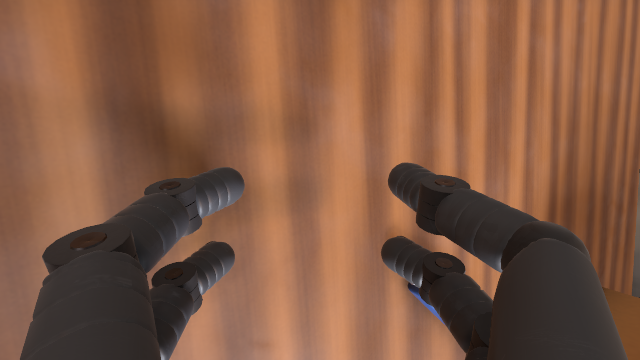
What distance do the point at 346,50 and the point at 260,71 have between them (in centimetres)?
5.9

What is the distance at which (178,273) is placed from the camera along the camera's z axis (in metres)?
0.117

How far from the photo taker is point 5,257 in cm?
12.3

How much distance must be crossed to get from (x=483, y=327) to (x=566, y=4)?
0.366 metres

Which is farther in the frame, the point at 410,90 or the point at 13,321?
the point at 410,90

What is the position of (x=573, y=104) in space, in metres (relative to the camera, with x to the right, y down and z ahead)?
(0.274, -0.082, 0.327)

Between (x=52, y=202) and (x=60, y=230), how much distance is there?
0.012 m

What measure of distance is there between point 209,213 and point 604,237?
0.498 meters

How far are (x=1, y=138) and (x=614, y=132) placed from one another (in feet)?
1.844

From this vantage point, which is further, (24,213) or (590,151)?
(590,151)

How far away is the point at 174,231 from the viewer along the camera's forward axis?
9.2 cm

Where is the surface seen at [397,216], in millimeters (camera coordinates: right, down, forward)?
(56, 27, 220)

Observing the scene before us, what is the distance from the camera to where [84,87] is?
130mm

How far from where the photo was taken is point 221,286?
0.164 m

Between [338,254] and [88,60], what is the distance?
16.5 centimetres

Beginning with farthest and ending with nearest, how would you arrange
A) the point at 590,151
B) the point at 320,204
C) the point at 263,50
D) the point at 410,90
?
the point at 590,151
the point at 410,90
the point at 320,204
the point at 263,50

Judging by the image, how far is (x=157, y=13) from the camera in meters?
0.141

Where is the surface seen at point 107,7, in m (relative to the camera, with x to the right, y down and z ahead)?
(-0.092, -0.075, 0.132)

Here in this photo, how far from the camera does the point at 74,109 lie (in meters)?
0.129

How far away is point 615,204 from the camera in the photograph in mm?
399

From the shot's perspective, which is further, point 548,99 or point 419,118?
point 548,99

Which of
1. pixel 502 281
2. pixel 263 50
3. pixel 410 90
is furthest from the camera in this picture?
pixel 410 90

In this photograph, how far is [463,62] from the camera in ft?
0.790
